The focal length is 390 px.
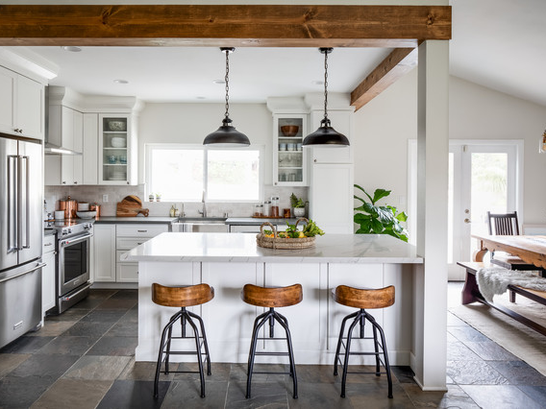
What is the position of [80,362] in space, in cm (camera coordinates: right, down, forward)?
(-150, 123, 298)

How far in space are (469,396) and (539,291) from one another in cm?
153

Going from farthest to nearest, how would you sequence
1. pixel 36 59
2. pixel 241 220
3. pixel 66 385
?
pixel 241 220 > pixel 36 59 > pixel 66 385

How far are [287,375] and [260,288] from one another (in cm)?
75

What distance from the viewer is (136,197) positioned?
5.74 meters

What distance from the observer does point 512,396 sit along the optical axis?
2603 millimetres

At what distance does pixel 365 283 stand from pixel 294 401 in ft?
3.41

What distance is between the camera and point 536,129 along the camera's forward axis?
5.64m

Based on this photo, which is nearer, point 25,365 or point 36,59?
point 25,365

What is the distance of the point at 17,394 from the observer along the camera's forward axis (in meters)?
2.51

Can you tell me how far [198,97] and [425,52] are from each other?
11.3 ft

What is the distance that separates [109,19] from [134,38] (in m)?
0.20

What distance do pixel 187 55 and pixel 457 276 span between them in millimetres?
4818

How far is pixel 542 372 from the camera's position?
9.66 feet

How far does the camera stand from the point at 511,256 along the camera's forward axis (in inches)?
205

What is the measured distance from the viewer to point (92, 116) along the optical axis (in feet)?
17.4

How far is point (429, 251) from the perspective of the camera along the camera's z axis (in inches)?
106

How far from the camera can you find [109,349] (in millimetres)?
3218

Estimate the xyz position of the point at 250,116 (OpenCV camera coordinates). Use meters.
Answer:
(-0.33, -1.30, 5.70)

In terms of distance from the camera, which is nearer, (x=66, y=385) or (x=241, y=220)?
(x=66, y=385)

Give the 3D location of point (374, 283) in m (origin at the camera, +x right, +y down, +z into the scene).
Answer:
(0.79, 0.62, 3.05)

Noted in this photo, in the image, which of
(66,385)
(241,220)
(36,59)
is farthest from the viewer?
(241,220)

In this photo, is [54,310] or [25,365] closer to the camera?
[25,365]
